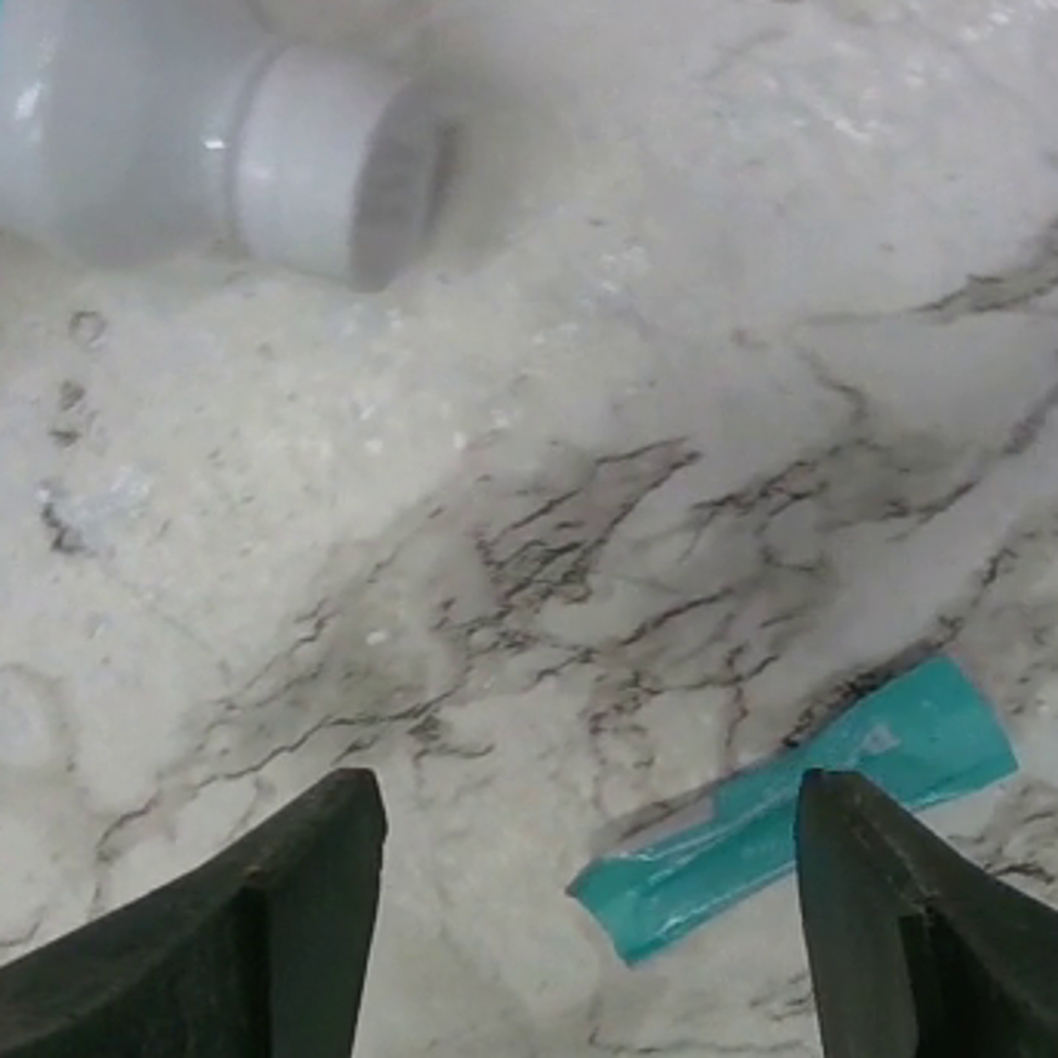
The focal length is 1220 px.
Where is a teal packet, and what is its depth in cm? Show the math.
Location: (923, 732)
Edges: (603, 925), (988, 704)
Span in the image = sqrt((988 - 603)^2 + (925 - 704)^2) = 444 px
Real span ≈ 7.4 cm
Distance = focal length * real span / span in the image = 1220 * 7.4 / 444 = 20.3 cm
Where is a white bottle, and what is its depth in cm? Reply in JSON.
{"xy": [66, 75], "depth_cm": 14.3}
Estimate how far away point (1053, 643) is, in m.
0.189
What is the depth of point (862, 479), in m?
0.186
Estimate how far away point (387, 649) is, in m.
0.206
